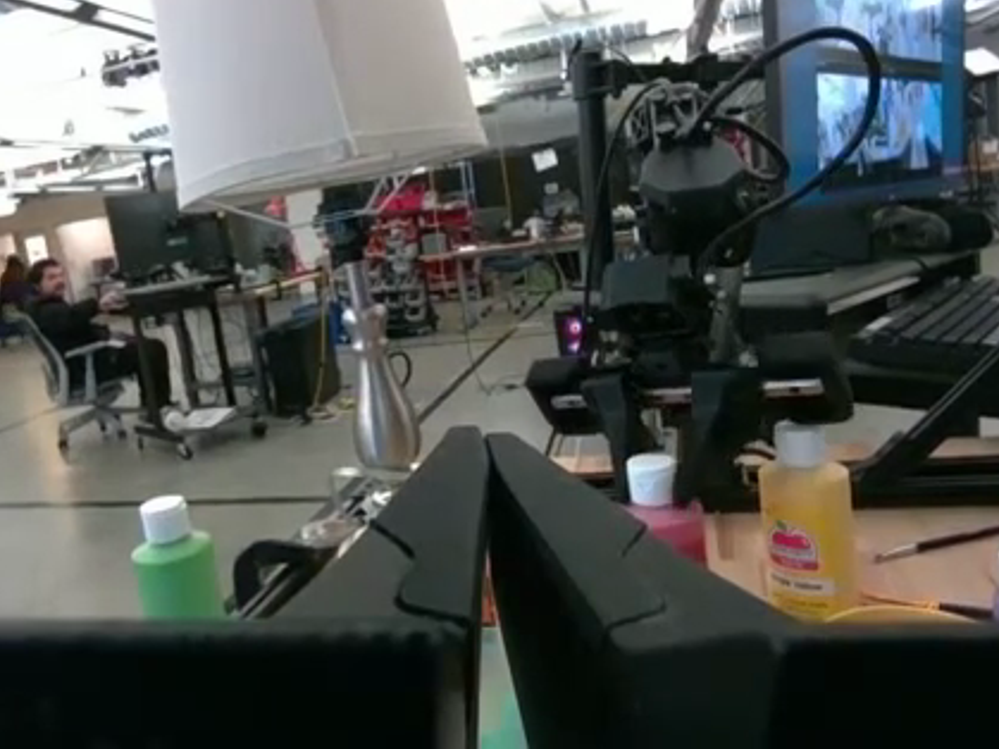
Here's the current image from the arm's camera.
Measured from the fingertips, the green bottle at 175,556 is 33 cm away.
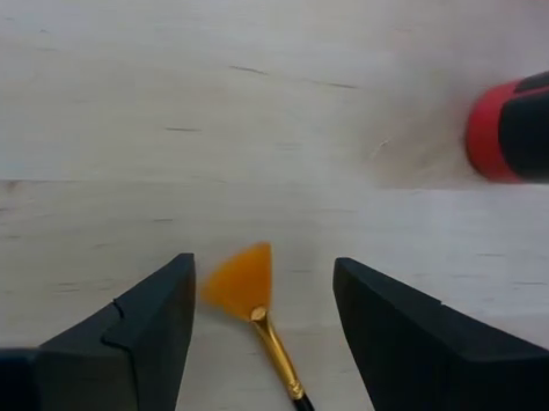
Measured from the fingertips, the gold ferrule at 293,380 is 3 cm away.
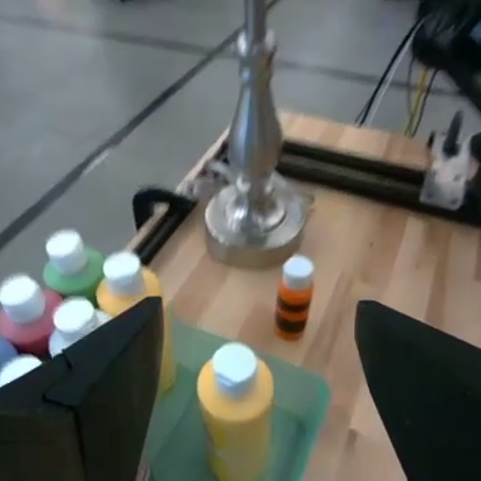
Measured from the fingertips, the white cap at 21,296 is 25 cm away.
